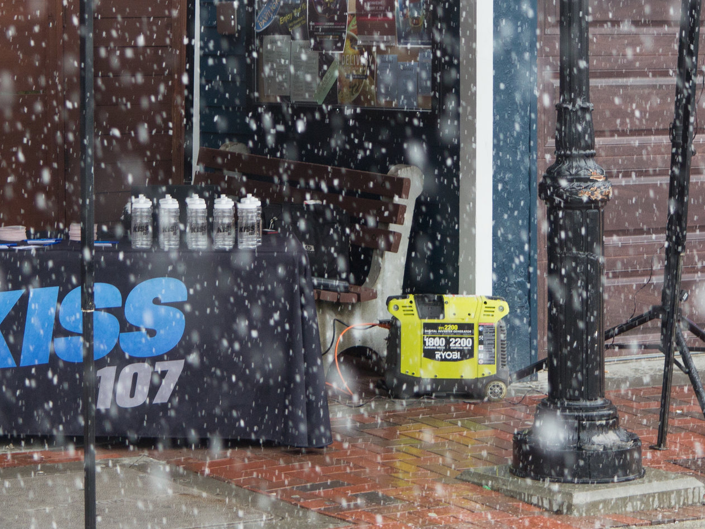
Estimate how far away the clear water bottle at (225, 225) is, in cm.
671.1
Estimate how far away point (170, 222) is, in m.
6.680
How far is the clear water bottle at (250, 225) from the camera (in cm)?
676.6
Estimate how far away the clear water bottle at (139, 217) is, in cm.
676.2
